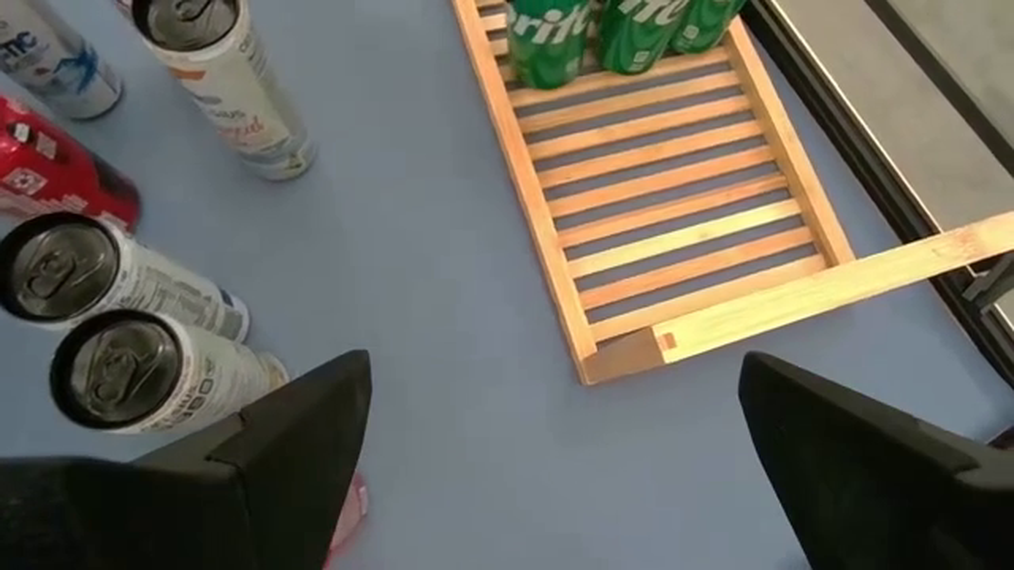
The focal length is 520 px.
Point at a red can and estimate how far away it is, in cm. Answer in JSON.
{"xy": [57, 179], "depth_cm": 31.7}
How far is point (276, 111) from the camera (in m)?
0.344
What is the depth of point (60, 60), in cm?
35.7
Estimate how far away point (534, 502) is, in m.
0.371
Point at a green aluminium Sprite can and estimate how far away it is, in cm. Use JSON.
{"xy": [555, 38], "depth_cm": 40.3}
